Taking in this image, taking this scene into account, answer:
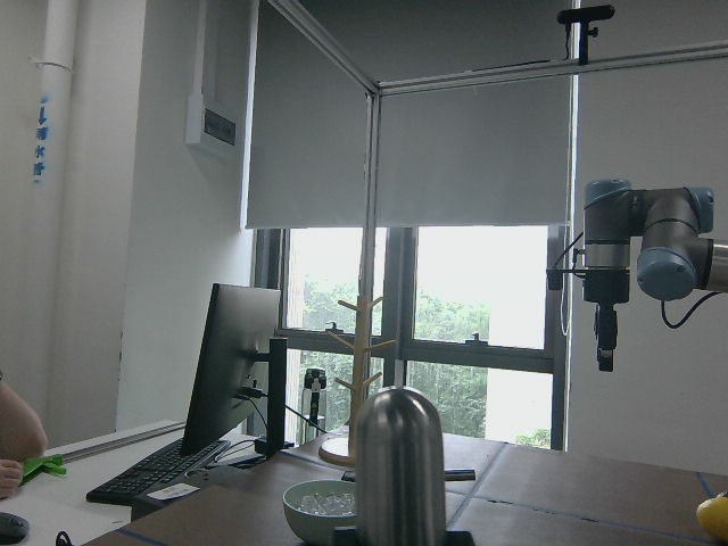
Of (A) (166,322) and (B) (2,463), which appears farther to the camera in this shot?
(A) (166,322)

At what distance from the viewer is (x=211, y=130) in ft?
9.10

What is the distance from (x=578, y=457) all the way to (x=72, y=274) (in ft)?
7.20

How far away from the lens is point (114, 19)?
2.39 meters

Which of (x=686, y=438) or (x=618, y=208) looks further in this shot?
(x=686, y=438)

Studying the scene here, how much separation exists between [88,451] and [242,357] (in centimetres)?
54.4

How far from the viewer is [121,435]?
5.009 ft

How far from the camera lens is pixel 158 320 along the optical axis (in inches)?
97.21

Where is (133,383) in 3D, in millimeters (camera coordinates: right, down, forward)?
(-1016, 475, 2329)

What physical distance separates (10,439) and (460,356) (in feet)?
6.83

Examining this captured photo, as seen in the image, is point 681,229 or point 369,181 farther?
point 369,181

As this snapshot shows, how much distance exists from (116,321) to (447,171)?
1705 mm

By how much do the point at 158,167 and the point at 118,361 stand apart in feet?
2.95

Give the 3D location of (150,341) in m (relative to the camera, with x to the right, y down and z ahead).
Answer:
(-0.979, 0.301, 2.423)

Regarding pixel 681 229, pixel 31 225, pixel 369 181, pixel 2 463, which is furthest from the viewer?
pixel 31 225

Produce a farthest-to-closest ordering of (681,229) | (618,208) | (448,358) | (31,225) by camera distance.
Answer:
(448,358) > (31,225) > (618,208) > (681,229)

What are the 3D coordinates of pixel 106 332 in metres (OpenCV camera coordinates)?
(-1.119, 0.246, 2.294)

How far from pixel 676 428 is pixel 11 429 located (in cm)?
227.1

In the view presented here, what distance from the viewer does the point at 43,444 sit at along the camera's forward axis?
49.09 inches

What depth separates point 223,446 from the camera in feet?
4.67

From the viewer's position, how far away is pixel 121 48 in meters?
2.37

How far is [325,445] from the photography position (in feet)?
3.81

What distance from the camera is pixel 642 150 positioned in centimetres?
224.8
